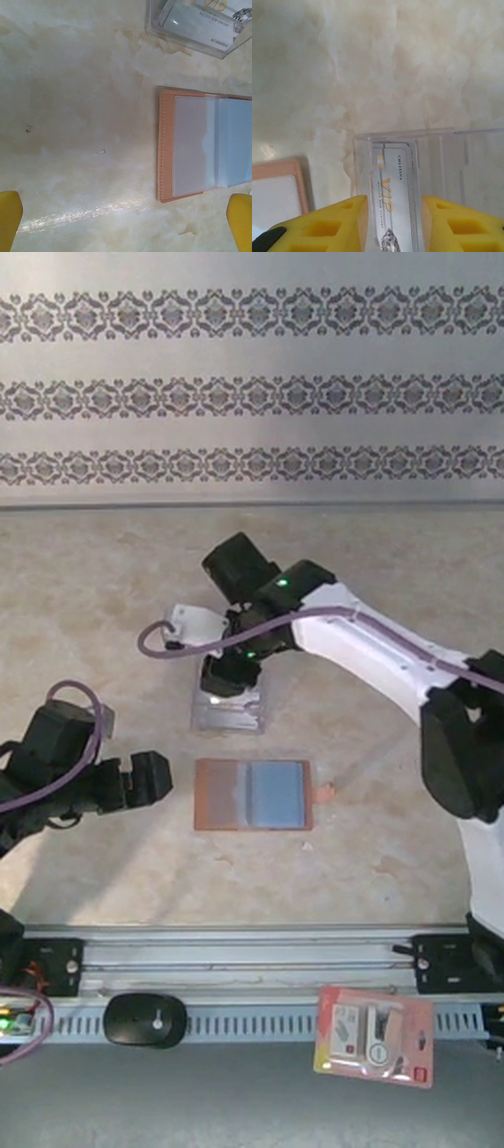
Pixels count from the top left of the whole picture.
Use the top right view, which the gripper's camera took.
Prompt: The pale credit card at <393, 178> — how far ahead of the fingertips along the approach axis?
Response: 2.2 inches

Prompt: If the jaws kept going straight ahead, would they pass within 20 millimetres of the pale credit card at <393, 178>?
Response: no

